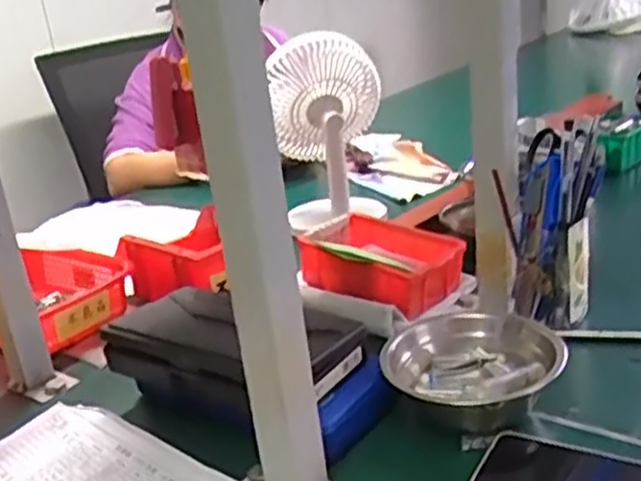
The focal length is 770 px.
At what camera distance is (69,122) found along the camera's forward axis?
1.500m

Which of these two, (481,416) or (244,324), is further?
(481,416)

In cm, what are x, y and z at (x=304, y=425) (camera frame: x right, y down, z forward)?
(-1.0, 11.6, 47.8)

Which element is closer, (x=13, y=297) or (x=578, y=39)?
(x=13, y=297)

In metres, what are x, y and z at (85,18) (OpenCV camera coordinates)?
(-0.458, -0.432, 1.502)

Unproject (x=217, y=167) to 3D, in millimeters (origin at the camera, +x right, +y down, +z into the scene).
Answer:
(-56, -39, 416)

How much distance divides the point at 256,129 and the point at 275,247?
0.219 ft

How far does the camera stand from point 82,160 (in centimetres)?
152.4

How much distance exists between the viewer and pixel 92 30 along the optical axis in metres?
1.512

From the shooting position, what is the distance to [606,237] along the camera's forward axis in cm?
103.7

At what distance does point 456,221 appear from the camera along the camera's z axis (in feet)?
2.824

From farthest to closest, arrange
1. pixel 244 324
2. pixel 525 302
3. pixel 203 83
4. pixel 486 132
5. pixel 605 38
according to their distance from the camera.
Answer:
pixel 605 38 → pixel 525 302 → pixel 486 132 → pixel 244 324 → pixel 203 83

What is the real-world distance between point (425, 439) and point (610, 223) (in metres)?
0.602

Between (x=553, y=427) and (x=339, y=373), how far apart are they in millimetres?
156

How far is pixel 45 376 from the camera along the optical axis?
0.672 metres

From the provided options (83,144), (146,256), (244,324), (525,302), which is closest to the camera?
(244,324)

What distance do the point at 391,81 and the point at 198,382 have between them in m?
1.728

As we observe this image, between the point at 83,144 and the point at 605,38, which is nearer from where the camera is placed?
the point at 83,144

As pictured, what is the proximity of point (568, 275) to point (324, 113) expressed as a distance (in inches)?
14.47

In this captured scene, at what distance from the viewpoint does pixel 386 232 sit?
77.9 centimetres

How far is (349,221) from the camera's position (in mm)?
790

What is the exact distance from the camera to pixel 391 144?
1.218 metres

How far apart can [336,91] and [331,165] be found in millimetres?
86
